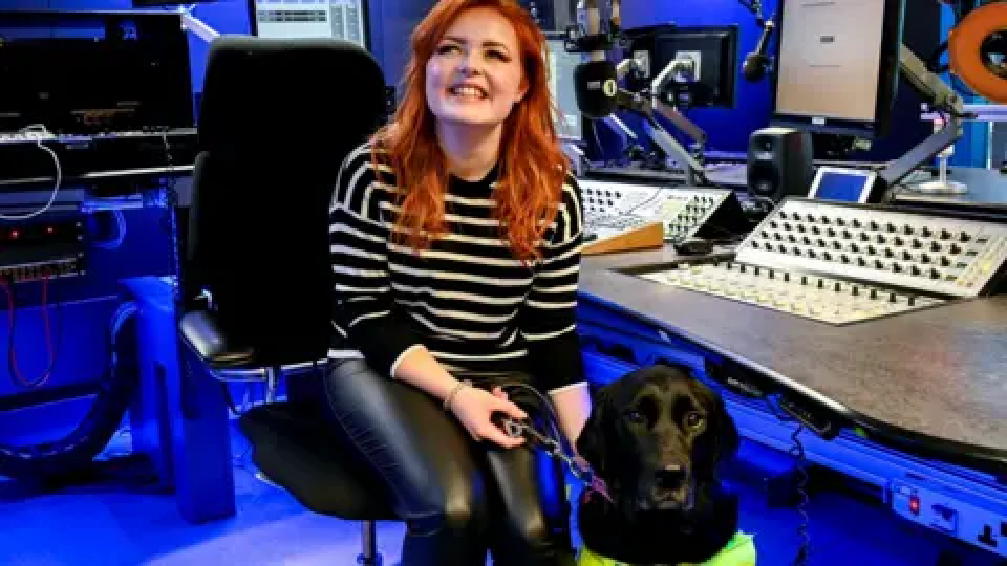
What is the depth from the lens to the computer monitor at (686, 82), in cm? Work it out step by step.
Opposite edges: (625, 55), (738, 55)
Physical size across the line of sight: about 31.1 cm
Size in the image = 738 - 625 = 113 px
Focal length: about 1020 px
Depth = focal length * physical size / size in the image = 1020 * 31.1 / 113 = 280.7 cm
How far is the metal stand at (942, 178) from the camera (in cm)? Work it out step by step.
Opposite edges: (911, 186), (967, 186)
Physical size across the line of sight: about 11.7 cm
Size in the image = 967 - 911 = 56 px
Depth = focal length * physical size / size in the image = 1020 * 11.7 / 56 = 213.1 cm
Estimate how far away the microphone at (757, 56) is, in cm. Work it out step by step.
Opposite edges: (773, 20), (748, 81)
Physical size across the line of sight: about 15.9 cm
Size in the image = sqrt((773 - 748)^2 + (81 - 20)^2) = 66 px
Depth = focal length * physical size / size in the image = 1020 * 15.9 / 66 = 245.7 cm
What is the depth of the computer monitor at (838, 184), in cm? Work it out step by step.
Opposite edges: (811, 183), (873, 188)
Physical size across the line of sight: about 12.2 cm
Size in the image = sqrt((873 - 811)^2 + (188 - 183)^2) = 62 px
Depth = focal length * physical size / size in the image = 1020 * 12.2 / 62 = 200.7 cm
